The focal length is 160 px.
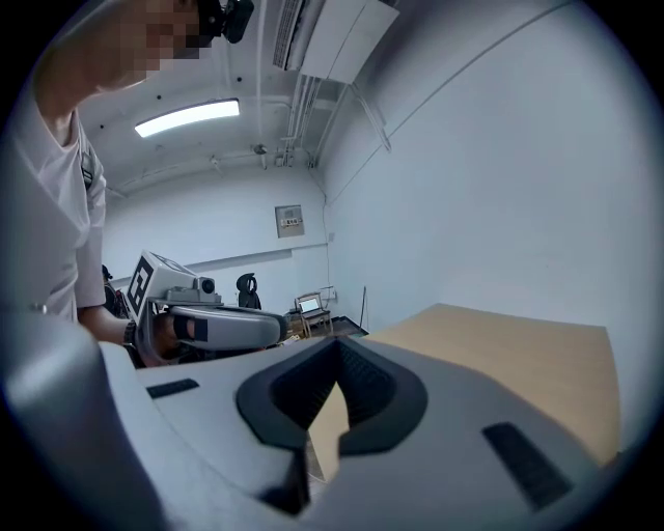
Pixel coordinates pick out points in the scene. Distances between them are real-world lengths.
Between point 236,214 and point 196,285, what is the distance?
2.677m

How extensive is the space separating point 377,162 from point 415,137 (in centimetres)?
46.9

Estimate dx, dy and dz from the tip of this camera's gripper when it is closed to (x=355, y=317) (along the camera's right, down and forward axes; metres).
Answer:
(0.316, 0.782, 2.159)

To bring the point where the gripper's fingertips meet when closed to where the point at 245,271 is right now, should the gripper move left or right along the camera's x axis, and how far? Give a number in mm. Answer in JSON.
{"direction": "left", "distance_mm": 1456}

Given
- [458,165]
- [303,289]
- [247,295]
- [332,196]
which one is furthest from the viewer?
[303,289]

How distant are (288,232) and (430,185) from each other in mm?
2161

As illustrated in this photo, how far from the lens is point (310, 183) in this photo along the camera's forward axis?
8.616ft

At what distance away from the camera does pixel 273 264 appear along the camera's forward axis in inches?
98.41

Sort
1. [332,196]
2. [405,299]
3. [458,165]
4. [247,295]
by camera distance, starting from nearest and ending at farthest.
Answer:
[458,165], [247,295], [405,299], [332,196]

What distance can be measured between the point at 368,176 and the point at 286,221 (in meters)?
1.579

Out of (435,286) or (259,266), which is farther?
(259,266)

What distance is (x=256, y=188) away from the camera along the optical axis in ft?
7.718

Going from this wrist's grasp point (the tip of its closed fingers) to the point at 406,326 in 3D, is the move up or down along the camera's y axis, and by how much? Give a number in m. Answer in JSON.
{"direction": "down", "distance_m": 0.290}

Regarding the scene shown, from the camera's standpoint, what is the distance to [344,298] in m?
2.485

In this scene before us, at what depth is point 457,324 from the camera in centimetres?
62.9

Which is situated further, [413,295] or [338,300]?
[338,300]

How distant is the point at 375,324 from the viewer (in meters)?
1.799

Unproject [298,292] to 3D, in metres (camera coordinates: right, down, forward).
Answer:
(-0.625, 0.526, 2.618)

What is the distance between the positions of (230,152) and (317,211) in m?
1.721

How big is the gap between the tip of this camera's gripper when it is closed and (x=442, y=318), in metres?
0.896

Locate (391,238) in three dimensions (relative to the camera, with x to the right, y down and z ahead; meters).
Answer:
(0.499, -0.214, 1.323)

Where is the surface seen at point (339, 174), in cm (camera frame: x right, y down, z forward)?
(6.8, -119.8, 197.9)

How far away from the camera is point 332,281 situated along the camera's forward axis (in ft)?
9.121

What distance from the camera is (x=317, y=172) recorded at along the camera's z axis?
8.734 feet

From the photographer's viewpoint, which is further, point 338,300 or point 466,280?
point 338,300

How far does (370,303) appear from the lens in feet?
5.986

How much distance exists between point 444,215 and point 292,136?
2254mm
